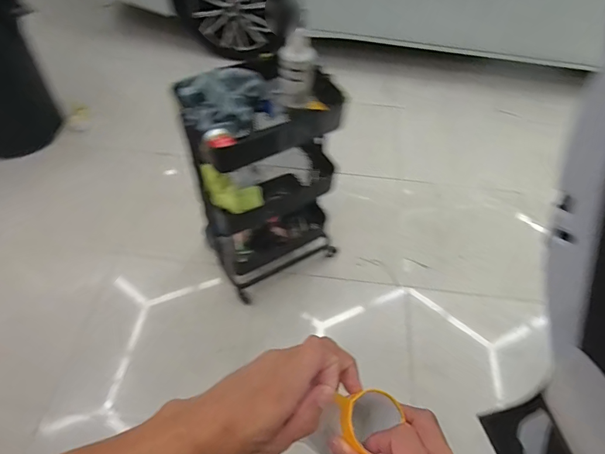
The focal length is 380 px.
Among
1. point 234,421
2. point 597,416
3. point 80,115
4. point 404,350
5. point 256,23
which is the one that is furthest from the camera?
point 256,23

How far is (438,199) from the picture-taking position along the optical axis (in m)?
2.043

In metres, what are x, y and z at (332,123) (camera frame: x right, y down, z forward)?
(0.087, -0.299, 1.115)

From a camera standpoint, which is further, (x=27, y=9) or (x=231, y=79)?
(x=27, y=9)

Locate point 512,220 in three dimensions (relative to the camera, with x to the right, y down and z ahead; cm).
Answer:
(100.7, -3.2, 184.6)

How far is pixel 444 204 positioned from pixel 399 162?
55.3 cm

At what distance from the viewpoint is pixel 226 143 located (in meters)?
0.996

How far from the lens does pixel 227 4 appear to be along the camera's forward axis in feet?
7.905

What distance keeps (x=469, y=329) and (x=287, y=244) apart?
947 mm

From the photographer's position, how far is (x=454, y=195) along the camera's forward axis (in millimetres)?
2024

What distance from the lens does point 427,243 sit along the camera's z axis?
2.063 m

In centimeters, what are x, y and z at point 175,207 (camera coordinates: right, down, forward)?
(-73.0, -11.2, 220.6)

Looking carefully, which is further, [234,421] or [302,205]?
[302,205]

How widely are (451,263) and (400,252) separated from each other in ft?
0.892

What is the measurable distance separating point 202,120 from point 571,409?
0.962m

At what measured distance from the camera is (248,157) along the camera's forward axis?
40.33 inches

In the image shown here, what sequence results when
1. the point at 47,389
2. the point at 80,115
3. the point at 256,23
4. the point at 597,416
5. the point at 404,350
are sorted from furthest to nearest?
1. the point at 256,23
2. the point at 80,115
3. the point at 47,389
4. the point at 404,350
5. the point at 597,416

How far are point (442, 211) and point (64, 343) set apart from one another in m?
1.935

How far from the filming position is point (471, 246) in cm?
192.6

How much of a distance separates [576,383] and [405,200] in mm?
1649

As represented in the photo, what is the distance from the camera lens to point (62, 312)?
1.795 metres

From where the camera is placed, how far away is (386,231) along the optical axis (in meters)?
2.149

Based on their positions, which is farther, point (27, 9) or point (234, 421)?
point (27, 9)
